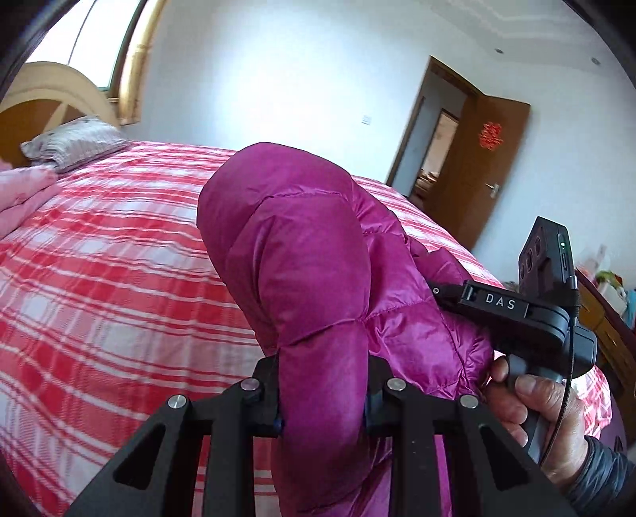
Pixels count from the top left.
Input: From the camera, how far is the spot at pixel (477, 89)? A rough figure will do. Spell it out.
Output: six feet
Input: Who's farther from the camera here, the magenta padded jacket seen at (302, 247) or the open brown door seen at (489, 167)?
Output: the open brown door
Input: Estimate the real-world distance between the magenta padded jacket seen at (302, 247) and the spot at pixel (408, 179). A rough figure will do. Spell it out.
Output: fifteen feet
